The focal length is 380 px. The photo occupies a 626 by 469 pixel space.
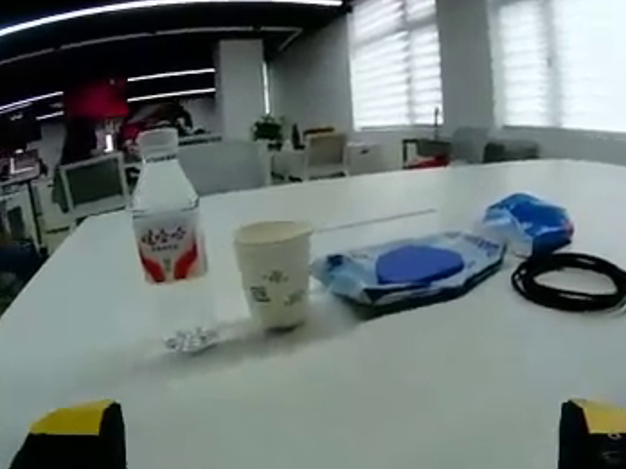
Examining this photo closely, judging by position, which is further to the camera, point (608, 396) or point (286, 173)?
point (286, 173)

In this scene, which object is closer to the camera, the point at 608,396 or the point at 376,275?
the point at 608,396

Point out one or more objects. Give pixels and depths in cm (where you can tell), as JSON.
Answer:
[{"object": "blue disc", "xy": [409, 266], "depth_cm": 40.5}, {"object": "coiled black cable", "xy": [571, 281]}, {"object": "paper cup", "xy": [272, 272], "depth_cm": 30.5}, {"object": "white table", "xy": [376, 423], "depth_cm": 20.7}, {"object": "blue packet", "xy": [529, 220], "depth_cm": 47.6}, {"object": "small crumpled wrapper", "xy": [195, 338], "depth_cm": 30.0}]

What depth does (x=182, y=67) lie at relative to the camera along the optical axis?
224.02 inches

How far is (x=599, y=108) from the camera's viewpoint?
6.250 ft

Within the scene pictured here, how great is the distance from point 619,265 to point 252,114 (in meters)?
6.04

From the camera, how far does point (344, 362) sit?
275 mm

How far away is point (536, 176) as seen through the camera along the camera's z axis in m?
1.08

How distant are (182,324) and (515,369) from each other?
258 mm

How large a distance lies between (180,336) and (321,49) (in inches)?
238.14

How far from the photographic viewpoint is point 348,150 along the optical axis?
359.6cm

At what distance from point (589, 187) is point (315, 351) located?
3.197ft

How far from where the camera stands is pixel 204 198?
1.11 metres

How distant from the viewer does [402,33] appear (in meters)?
3.78

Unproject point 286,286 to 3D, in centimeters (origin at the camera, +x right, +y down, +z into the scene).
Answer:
(-2.2, 4.3, 31.2)

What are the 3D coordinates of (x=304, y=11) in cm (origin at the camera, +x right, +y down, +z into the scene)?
(-19.1, -334.6, 503.9)

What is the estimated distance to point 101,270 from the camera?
20.82 inches

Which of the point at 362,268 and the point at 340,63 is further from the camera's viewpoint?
the point at 340,63
